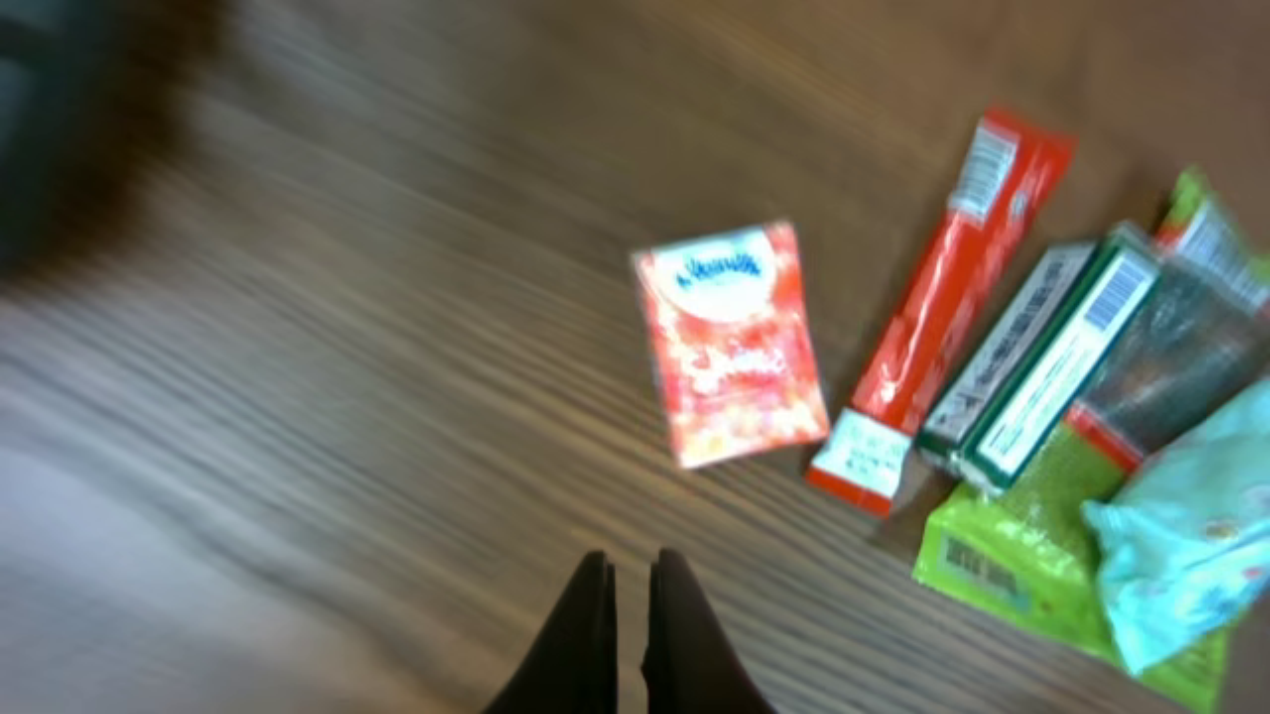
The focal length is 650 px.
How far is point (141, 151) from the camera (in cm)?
20.9
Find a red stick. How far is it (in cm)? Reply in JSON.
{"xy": [943, 308], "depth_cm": 23.2}
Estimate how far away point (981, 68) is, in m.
0.23
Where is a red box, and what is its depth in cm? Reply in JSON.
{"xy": [729, 342], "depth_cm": 21.5}
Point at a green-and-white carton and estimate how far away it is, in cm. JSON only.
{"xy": [1040, 357], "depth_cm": 21.4}
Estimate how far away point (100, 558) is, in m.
0.22
